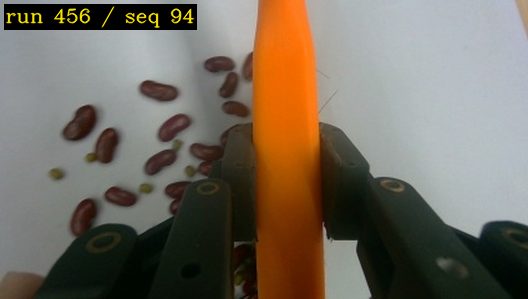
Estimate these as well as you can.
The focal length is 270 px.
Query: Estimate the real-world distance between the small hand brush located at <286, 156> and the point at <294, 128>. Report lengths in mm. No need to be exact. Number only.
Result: 8
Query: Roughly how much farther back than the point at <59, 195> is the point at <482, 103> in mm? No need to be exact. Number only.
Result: 88
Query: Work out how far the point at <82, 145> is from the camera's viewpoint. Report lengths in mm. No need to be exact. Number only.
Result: 122
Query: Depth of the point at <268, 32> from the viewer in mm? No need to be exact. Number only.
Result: 80
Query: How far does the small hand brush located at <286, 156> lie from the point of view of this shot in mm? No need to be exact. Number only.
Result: 77
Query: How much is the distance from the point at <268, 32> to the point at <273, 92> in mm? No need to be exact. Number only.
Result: 18
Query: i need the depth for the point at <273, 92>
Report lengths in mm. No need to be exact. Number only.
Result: 78
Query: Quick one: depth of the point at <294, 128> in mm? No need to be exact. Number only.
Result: 77
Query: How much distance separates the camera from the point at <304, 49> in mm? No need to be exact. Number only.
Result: 80
